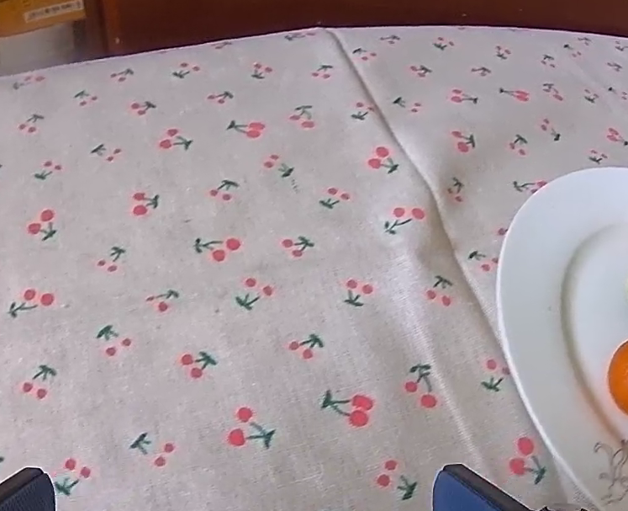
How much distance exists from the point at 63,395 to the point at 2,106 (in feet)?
0.60

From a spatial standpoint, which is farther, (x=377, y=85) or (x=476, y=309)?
(x=377, y=85)

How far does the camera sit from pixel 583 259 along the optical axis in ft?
0.86

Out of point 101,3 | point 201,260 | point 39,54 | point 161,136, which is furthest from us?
point 39,54

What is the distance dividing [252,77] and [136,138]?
7.6 centimetres

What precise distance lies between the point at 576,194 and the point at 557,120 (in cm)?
7.3

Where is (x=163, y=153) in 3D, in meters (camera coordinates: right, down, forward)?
(-0.070, -0.049, 0.290)

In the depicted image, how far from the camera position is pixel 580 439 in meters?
0.20

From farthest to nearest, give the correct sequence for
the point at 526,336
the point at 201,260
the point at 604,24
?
the point at 604,24, the point at 201,260, the point at 526,336

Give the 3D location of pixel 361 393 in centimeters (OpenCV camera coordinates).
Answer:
(1.7, 4.9, 22.0)

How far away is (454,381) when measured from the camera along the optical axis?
227 mm

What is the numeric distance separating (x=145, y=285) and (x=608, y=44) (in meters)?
0.37

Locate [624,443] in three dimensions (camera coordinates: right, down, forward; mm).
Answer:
(118, 66, 207)

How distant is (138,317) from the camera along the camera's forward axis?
0.23 m

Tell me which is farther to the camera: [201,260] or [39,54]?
[39,54]

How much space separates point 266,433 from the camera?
207 millimetres

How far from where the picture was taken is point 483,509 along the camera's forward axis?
0.373ft

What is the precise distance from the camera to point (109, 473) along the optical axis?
0.19 m

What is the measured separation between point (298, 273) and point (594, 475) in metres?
0.14

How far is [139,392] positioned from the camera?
21.1 cm

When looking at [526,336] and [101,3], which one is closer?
[526,336]

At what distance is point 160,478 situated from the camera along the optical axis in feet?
0.63

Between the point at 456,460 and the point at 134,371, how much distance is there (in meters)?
0.12
